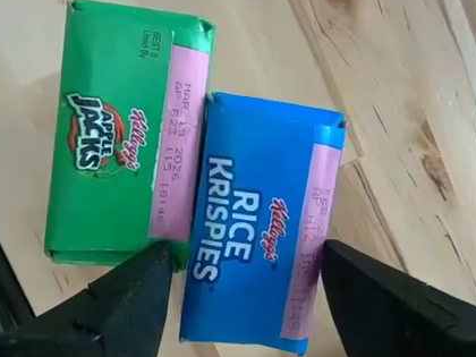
In order to align with the green cereal carton at (130, 158), should the arm translate left or right?
[a] left
[b] right
[a]

Need to align with the blue carton at (260, 215): what's my horizontal and vertical correction? Answer in cm.
0.2 cm to the right and 1.4 cm up.

How much do I need to move up or down, in my own frame, to center the gripper on the green cereal carton at (130, 158)?
[a] 2.9 cm down
[b] 2.9 cm up
[b]

